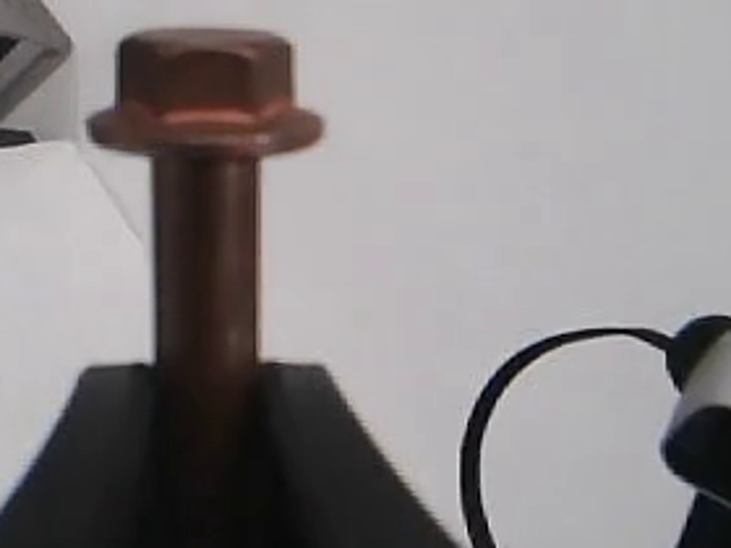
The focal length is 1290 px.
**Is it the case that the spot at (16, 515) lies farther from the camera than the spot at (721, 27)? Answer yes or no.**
No.

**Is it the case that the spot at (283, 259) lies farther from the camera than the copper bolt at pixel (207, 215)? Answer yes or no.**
Yes.

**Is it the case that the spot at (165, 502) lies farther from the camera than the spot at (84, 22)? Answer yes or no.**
No.

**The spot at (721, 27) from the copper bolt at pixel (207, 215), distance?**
It's about 729 millimeters.

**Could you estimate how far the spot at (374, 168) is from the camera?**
Its depth is about 854 millimeters.

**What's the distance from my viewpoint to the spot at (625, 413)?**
Somewhere near 801 millimeters.

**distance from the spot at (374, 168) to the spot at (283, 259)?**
89 millimeters

